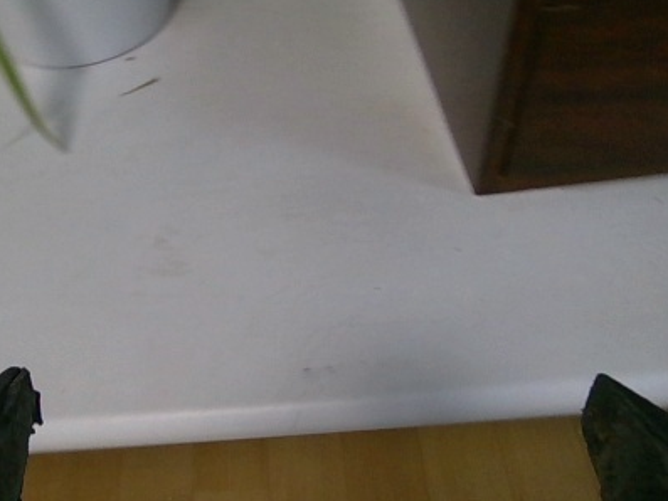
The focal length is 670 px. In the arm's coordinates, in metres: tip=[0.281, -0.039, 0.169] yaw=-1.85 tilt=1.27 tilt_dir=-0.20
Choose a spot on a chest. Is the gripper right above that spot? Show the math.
Chest: pixel (645, 42)
Where the gripper would land: below the picture
Offset right in the picture: about 0.148 m
Offset up in the picture: about 0.212 m
Picture right, in the arm's axes = (cos(yaw), sin(yaw)) = (cos(-1.85), sin(-1.85)) = (-0.276, -0.961)
Picture up, in the arm's axes = (-sin(yaw), cos(yaw)) = (0.961, -0.276)
Move = offset right * picture right + offset up * picture up = 0.148 * (-0.276, -0.961) + 0.212 * (0.961, -0.276) = (0.163, -0.201) m
New position = tip + move = (0.281, -0.039) + (0.163, -0.201) = (0.444, -0.240) m
Distance to move = sqrt(0.163^2 + (-0.201)^2) = 0.259 m
Lined up (within 0.02 m)? 0.259 >= 0.02, so no
